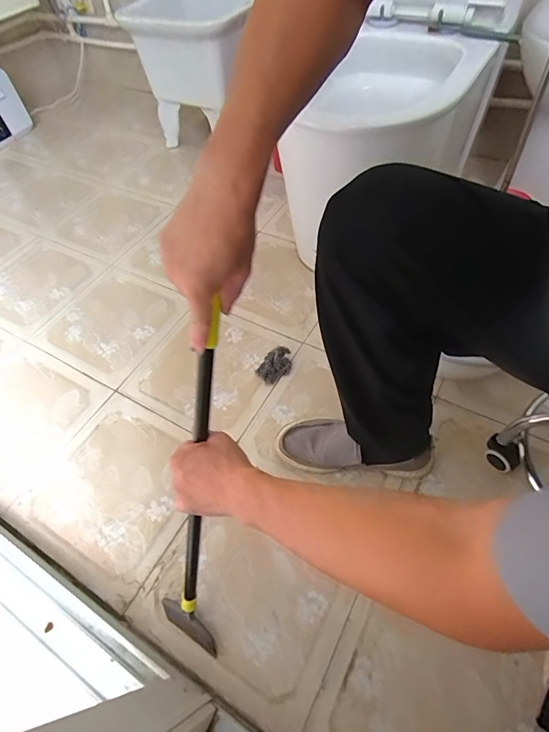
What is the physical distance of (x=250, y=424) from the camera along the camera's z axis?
0.78 metres

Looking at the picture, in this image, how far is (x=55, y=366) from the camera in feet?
2.88

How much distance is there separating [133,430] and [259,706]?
499 millimetres

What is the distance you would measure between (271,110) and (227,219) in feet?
0.30

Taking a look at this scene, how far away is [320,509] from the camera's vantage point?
1.023ft

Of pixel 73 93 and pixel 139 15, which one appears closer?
pixel 139 15

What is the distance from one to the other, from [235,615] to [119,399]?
1.549ft

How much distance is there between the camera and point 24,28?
5.009 feet

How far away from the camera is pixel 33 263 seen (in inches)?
43.10

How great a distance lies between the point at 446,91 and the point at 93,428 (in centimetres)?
91.2

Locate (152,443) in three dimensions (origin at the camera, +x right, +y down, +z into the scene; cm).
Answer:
(-24.0, 15.3, 76.3)

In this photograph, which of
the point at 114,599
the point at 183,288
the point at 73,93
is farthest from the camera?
the point at 73,93

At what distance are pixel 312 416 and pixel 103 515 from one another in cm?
42.3

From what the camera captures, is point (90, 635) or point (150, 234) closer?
point (90, 635)

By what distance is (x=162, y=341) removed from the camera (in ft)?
2.97

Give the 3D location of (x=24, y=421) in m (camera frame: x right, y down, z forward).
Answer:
(-0.507, 0.111, 0.783)

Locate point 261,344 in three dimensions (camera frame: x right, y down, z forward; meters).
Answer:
(-0.029, -0.048, 0.887)

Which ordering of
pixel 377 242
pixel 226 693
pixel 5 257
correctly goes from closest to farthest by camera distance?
1. pixel 377 242
2. pixel 226 693
3. pixel 5 257

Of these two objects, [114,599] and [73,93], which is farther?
[73,93]

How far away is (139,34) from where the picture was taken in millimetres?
1132

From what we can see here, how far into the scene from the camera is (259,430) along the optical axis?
76.7 cm

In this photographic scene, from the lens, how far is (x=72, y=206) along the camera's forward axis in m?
1.24

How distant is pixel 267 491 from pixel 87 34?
78.06 inches
